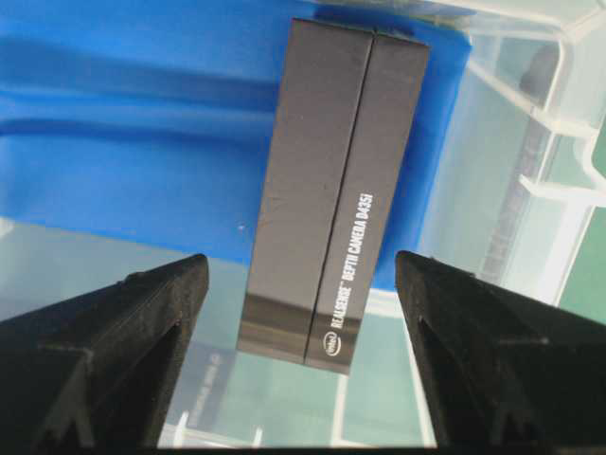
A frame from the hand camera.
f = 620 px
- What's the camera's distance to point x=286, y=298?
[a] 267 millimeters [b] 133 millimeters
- a
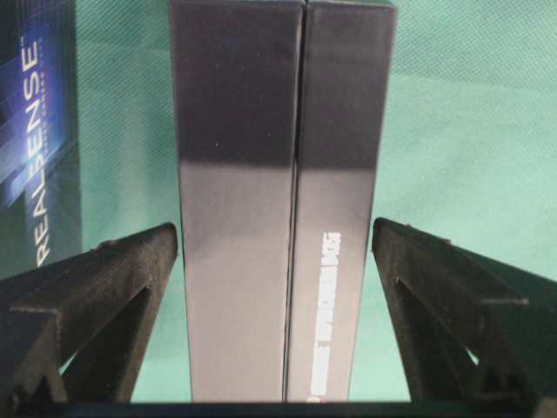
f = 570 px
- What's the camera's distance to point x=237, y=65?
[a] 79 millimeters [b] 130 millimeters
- b
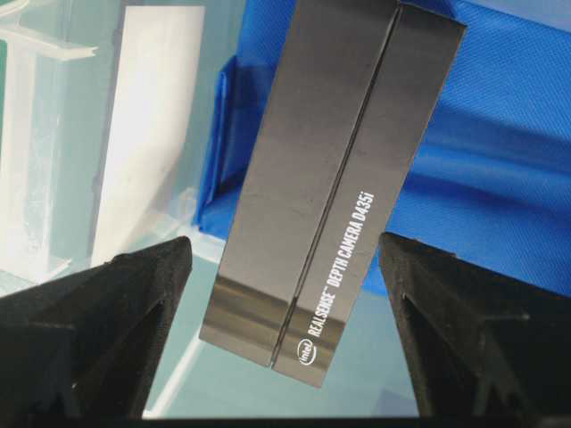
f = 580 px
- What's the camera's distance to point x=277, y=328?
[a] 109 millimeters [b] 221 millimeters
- b
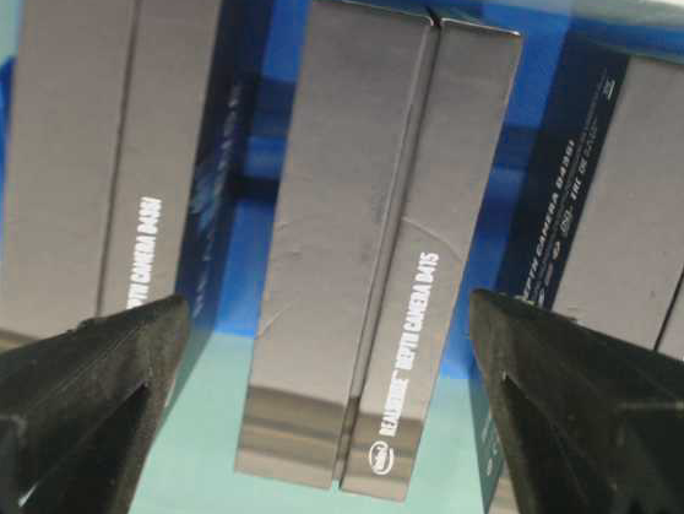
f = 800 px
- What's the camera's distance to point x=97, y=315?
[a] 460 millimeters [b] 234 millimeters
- b
